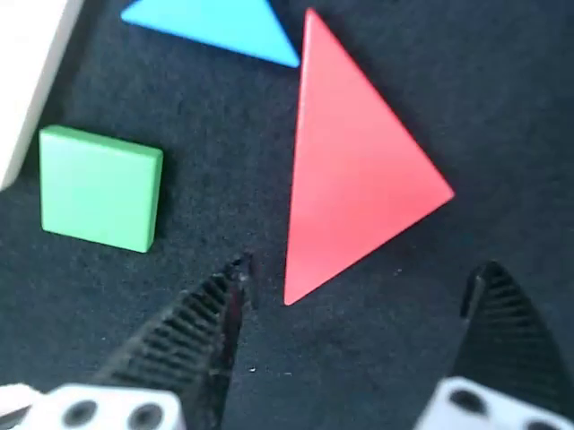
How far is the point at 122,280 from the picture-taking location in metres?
0.157

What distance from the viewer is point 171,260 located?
0.151m

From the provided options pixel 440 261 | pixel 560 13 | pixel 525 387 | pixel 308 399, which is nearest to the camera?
pixel 525 387

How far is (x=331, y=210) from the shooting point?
132 mm

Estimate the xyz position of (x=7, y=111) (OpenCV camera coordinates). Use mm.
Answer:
(-89, -32, 125)

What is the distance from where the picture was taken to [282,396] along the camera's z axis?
0.183 meters

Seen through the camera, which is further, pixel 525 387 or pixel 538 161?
pixel 538 161

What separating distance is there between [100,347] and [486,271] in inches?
6.08

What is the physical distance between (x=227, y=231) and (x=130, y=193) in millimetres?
34

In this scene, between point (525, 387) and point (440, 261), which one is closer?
point (525, 387)

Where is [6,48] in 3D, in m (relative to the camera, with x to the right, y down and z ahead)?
(-0.085, -0.049, 0.118)

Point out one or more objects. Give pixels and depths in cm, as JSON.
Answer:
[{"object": "red triangle", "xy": [354, 170], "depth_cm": 12.6}, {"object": "light blue triangle", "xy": [215, 22], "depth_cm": 10.7}, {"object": "green square", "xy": [99, 184], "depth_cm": 13.0}]

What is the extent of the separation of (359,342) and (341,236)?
5.5 cm

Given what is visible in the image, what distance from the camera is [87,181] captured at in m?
0.129

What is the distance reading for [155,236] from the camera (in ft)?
0.482

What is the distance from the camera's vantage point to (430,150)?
12.8 cm

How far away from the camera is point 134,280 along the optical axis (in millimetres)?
156

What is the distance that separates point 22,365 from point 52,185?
0.334 ft
